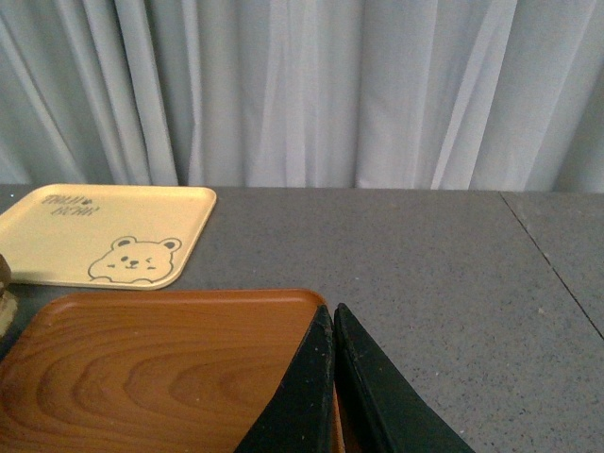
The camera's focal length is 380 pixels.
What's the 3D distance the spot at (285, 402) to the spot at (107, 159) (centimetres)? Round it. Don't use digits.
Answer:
Sixty-six centimetres.
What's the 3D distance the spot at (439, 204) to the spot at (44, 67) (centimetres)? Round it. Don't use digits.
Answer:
Sixty-three centimetres.
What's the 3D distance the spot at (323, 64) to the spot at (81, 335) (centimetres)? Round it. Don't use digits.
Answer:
Forty-five centimetres.
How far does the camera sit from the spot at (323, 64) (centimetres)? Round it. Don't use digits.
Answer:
Fifty-three centimetres.
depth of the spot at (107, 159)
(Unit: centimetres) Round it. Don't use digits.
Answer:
Sixty-two centimetres.
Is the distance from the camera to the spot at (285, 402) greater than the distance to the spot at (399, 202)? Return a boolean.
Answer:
False
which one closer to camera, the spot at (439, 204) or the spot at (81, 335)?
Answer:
The spot at (81, 335).
